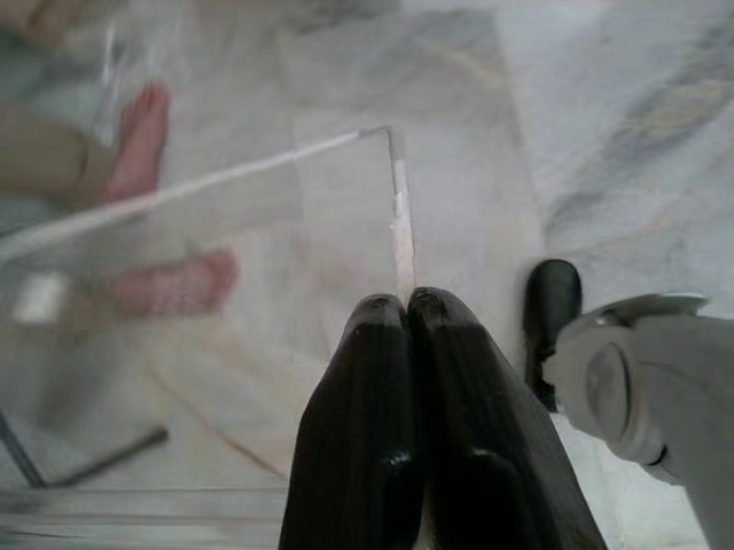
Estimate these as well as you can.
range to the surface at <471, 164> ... 64.1 cm
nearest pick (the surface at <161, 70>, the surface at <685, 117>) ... the surface at <685, 117>
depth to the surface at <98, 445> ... 100.8 cm
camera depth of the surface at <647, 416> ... 23.5 cm
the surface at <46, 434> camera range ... 104.7 cm
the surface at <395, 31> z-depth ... 67.8 cm
